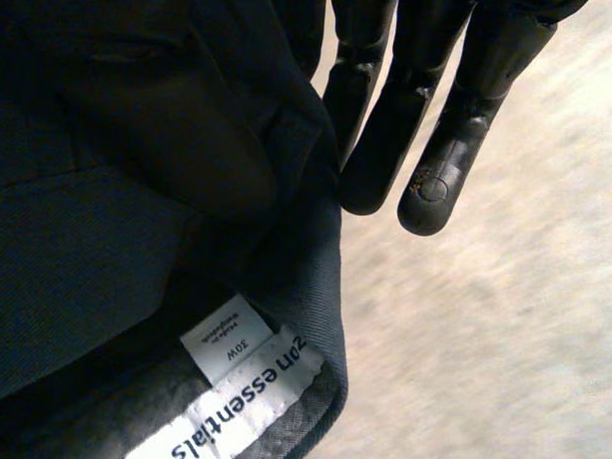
How far does the camera sit from point <547, 370>? 0.626 m.
distance from camera to point <382, 221>? 0.711 m.
Camera-to-point <595, 330> range? 0.622 m.
